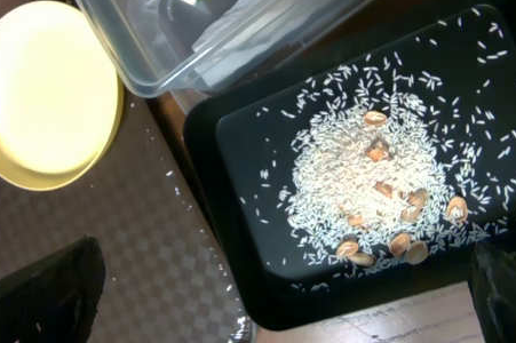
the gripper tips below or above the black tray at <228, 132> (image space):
below
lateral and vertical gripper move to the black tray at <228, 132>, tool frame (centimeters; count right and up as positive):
[-4.9, -6.2]
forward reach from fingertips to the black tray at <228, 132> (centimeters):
22.8
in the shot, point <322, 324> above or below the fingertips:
below
